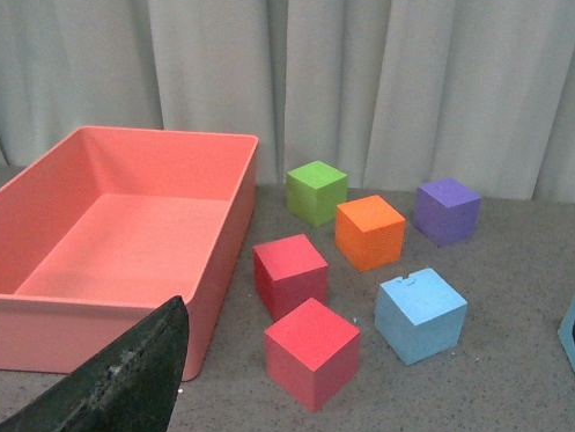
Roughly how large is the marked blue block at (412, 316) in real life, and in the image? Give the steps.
Actual size: about 8.7 cm
Endpoints: (380, 330), (461, 296)
Size in the image = sqrt((461 - 380)^2 + (330 - 296)^2) = 88 px
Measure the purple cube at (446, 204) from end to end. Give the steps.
Actual size: about 9.4 cm
Endpoints: (442, 246), (450, 178)
Size in the image = sqrt((450 - 442)^2 + (246 - 178)^2) = 68 px
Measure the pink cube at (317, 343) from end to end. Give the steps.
Actual size: about 8.1 cm
Endpoints: (278, 383), (343, 319)
Size in the image = sqrt((343 - 278)^2 + (383 - 319)^2) = 91 px
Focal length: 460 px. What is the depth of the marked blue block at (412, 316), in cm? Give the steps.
Distance = focal length * actual size / size in the image = 460 * 8.7 / 88 = 45.5 cm
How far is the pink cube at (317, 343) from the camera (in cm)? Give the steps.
Distance = focal length * actual size / size in the image = 460 * 8.1 / 91 = 40.9 cm
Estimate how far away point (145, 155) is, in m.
0.636
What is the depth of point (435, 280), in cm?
45.6
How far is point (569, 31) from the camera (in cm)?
58.7
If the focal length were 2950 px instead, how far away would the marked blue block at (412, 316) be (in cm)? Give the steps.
Distance = focal length * actual size / size in the image = 2950 * 8.7 / 88 = 291.6 cm
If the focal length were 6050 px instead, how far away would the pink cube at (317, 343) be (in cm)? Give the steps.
Distance = focal length * actual size / size in the image = 6050 * 8.1 / 91 = 538.5 cm
